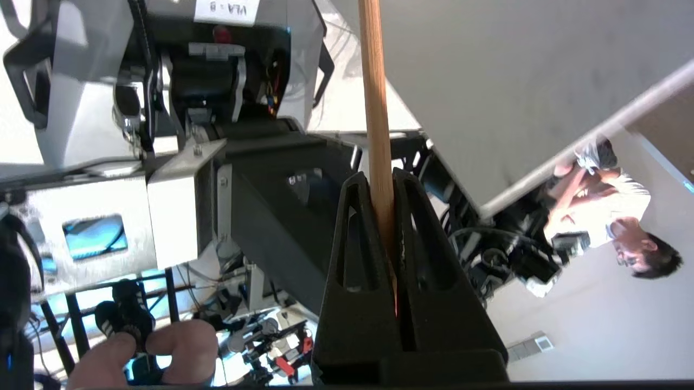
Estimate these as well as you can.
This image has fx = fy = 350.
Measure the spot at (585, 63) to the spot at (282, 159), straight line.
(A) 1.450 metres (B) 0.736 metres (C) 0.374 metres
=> (C)
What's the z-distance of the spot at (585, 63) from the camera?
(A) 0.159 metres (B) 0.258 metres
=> (A)
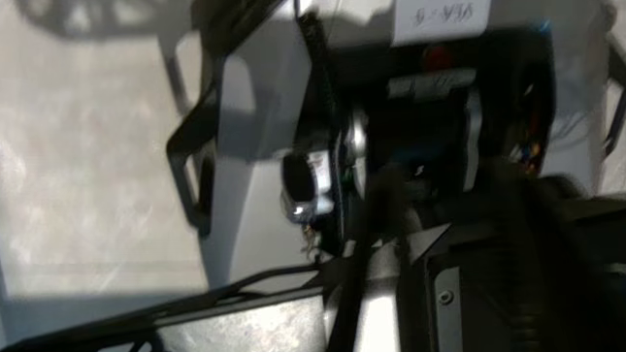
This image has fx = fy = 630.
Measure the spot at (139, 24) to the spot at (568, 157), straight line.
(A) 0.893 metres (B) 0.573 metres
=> (B)
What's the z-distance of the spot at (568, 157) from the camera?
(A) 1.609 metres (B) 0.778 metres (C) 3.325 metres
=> (B)
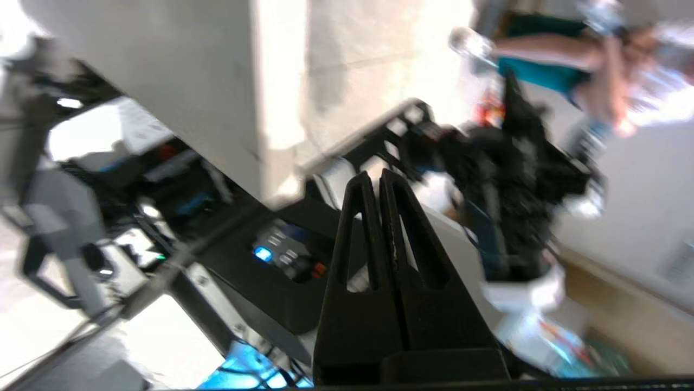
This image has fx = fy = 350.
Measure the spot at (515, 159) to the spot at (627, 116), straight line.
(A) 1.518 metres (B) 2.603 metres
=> (A)
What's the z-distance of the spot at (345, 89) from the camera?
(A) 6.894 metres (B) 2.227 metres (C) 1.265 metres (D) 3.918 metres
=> (C)
